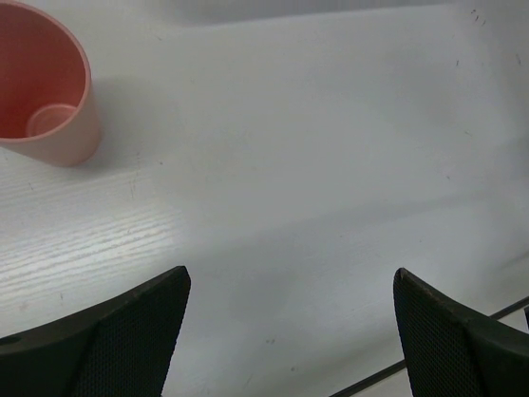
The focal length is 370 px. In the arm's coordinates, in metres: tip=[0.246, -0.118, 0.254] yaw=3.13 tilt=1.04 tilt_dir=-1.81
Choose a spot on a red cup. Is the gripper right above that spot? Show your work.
Red cup: pixel (64, 104)
Where the gripper would land: (213, 272)
Gap right in the picture ≈ -0.138 m
Gap up in the picture ≈ 0.147 m
Picture right, in the arm's axes = (cos(yaw), sin(yaw)) = (cos(3.13), sin(3.13)) = (-1.000, 0.012)
Picture up, in the arm's axes = (-sin(yaw), cos(yaw)) = (-0.012, -1.000)
Move = gap right × picture right + gap up × picture up = -0.138 × (-1.000, 0.012) + 0.147 × (-0.012, -1.000) = (0.136, -0.149) m
New position = tip + move = (0.246, -0.118) + (0.136, -0.149) = (0.382, -0.267) m
Distance to move = √(0.136² + (-0.149)²) = 0.202 m
Lined up (within 0.02 m)? 0.202 ≥ 0.02, so no
